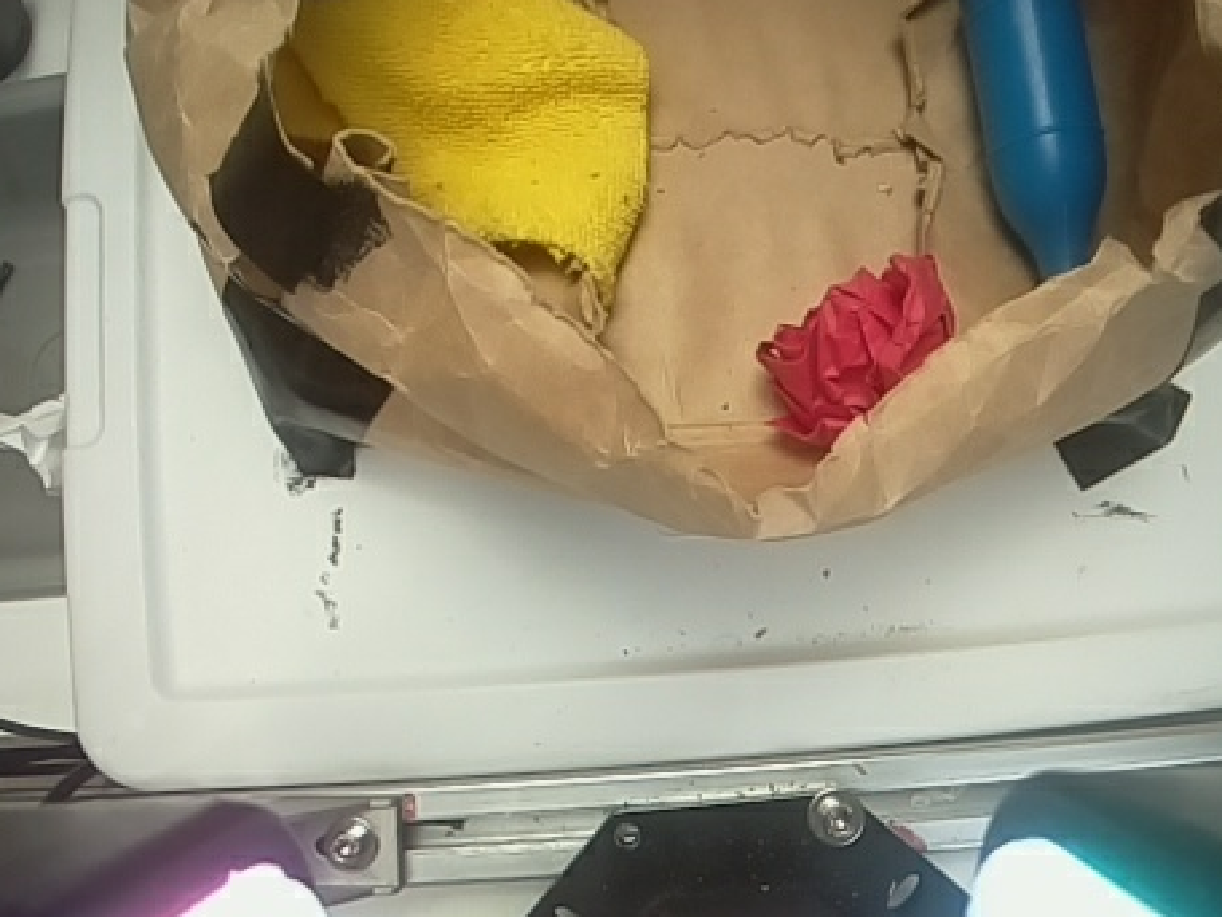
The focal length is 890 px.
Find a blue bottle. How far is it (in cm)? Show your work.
Pixel: (1043, 132)
Edge pixels: (982, 122), (1096, 102)
Span in pixels = sqrt((1096 - 982)^2 + (122 - 102)^2) = 116 px
Physical span: about 3.1 cm
Distance from the camera = focal length * physical span / span in pixels = 890 * 3.1 / 116 = 23.8 cm
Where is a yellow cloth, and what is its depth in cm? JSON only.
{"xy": [507, 97], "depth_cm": 24.9}
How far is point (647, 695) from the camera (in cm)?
25.2
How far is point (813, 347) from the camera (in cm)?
22.4
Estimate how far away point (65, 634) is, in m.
0.276
